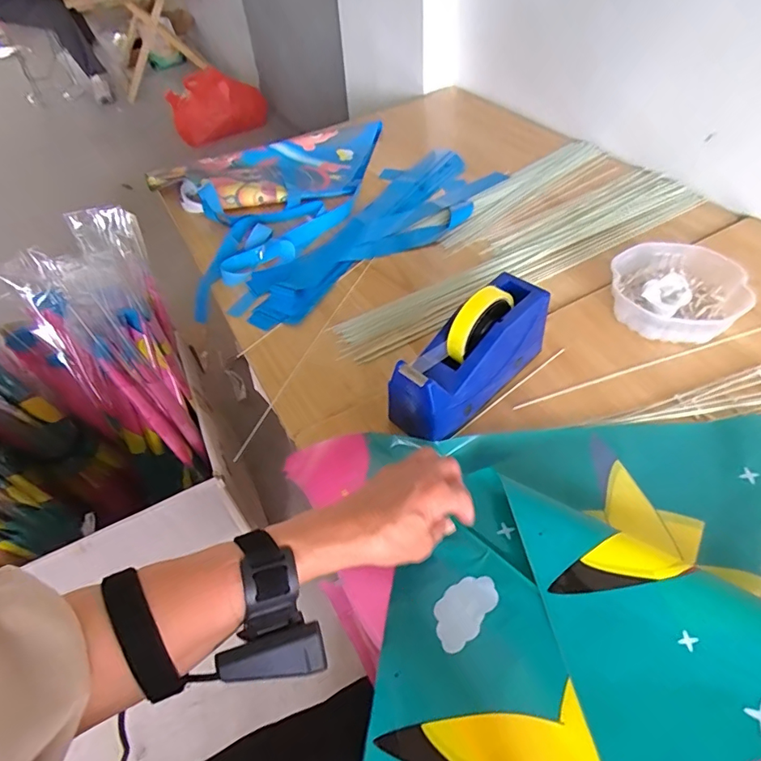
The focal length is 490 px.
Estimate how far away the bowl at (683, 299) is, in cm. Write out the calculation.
Opposite edges: (612, 295), (755, 295)
True span ≈ 18.4 cm
Span in the image = 755 − 612 = 143 px
Depth = focal length × true span / span in the image = 490 × 18.4 / 143 = 63.0 cm
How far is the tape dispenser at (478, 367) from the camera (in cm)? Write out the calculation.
Opposite edges: (395, 426), (545, 290)
True span ≈ 22.0 cm
Span in the image = √((545 − 395)² + (426 − 290)²) = 202 px
Depth = focal length × true span / span in the image = 490 × 22.0 / 202 = 53.4 cm
